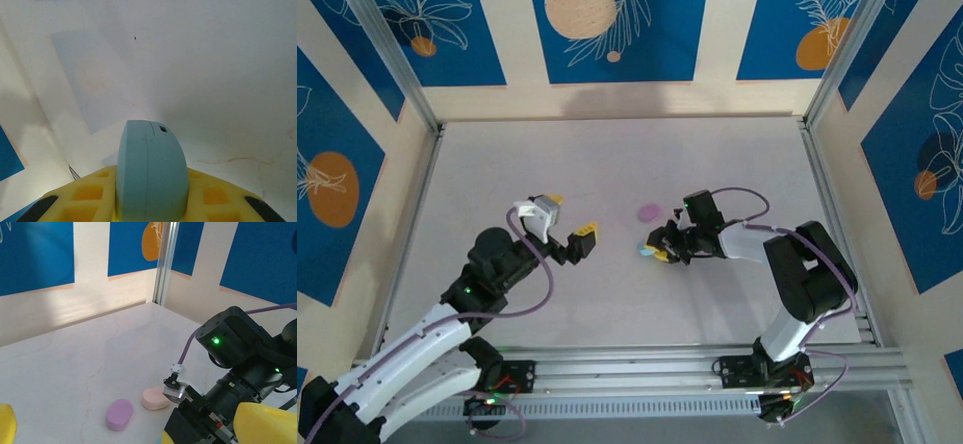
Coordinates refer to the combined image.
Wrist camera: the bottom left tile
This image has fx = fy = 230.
Input: What's the minimum gripper opening that fits around the purple case @ (119, 415)? Report lengths in millimeters. Digits only.
Output: 43
Input: Report the longest visible dimension of the purple case @ (119, 415). Report lengths in millimeters. Digits only.
Output: 60
Input: Tell me how far into the scene the purple case @ (119, 415) sits, measured from the camera. Report lengths in millimeters. Digits only.
Output: 395
Input: Tell me how far into the scene the peach case @ (154, 398) sits, measured from the camera. Report lengths in millimeters. Digits only.
Output: 443
